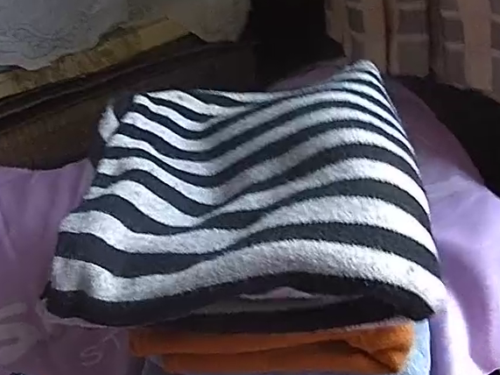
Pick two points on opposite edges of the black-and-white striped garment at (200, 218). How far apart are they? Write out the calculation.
Actual span ≈ 18.3 cm
Edges: (59, 239), (421, 186)
Apparent span = √((421 - 59)² + (239 - 186)²) = 366 px
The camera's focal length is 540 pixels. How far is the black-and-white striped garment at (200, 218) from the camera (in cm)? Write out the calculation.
Distance = focal length · actual span / apparent span = 540 · 18.3 / 366 = 27.0 cm
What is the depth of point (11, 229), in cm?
50.6
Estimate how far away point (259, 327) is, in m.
0.258
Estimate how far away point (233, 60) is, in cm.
88.2
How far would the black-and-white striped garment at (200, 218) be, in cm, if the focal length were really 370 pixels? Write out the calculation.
Distance = focal length · actual span / apparent span = 370 · 18.3 / 366 = 18.5 cm
